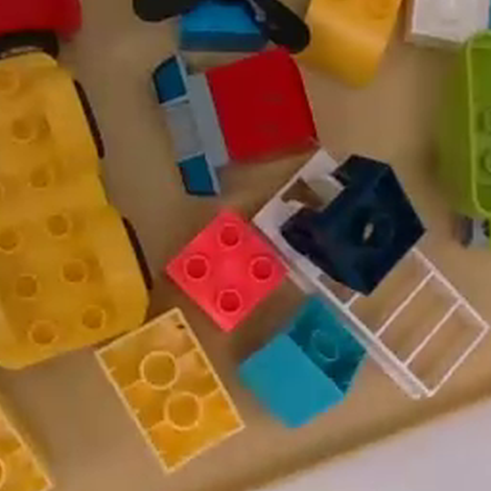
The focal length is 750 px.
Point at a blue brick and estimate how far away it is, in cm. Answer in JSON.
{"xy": [302, 374], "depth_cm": 26.8}
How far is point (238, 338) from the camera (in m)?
0.288
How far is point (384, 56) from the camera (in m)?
0.299
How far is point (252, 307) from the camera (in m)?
0.268
